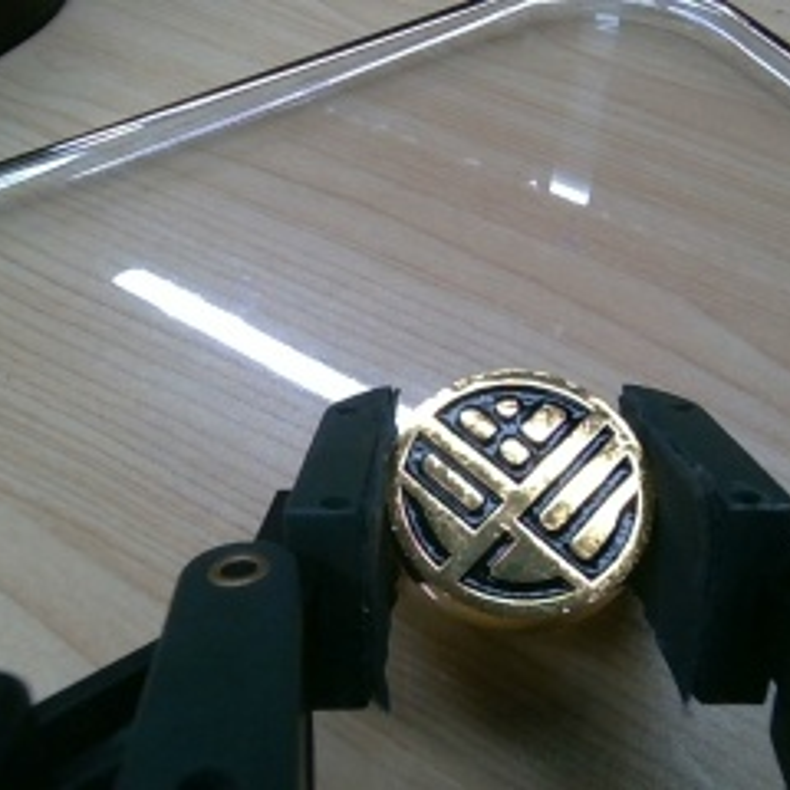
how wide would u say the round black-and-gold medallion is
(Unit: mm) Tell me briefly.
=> 26 mm
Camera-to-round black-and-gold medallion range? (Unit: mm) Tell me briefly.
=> Depth: 72 mm.
